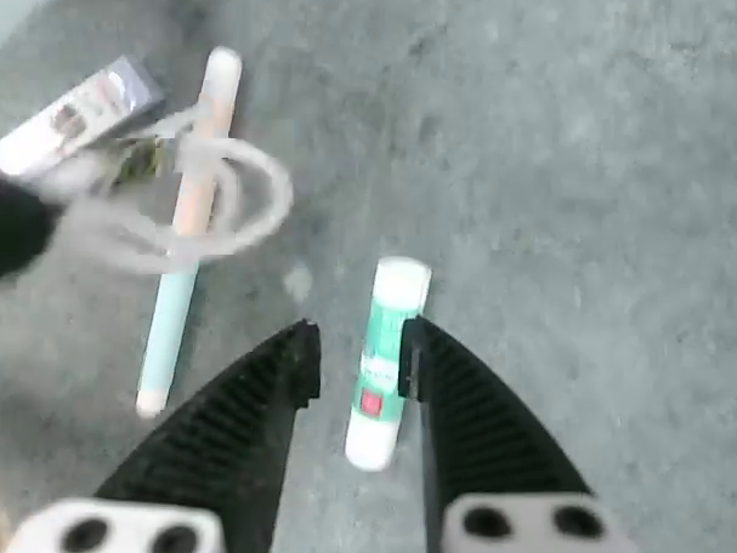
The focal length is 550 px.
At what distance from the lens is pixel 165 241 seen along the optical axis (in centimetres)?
20.7

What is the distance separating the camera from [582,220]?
0.202 m

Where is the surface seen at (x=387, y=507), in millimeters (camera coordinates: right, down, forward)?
(9, 102, 246)

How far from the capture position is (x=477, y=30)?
18.3 centimetres

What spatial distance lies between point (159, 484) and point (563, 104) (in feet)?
0.560

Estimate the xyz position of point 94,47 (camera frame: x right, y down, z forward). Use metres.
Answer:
(-0.095, -0.079, 0.189)

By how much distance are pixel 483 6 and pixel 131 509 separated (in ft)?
0.574

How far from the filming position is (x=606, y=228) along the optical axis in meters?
0.203

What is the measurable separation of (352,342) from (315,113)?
0.293ft

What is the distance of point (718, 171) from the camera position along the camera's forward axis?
0.642 ft

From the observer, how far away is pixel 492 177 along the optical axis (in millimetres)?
198

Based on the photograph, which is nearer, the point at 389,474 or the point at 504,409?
the point at 504,409

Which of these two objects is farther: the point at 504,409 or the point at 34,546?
the point at 504,409

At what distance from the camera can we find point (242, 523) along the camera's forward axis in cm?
8.5

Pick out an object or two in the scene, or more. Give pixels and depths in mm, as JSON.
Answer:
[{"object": "green-and-white glue stick", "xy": [385, 360], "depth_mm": 202}]

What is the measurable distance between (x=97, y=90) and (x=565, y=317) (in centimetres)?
18.5

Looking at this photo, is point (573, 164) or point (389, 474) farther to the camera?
point (389, 474)

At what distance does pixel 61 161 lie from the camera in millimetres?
196
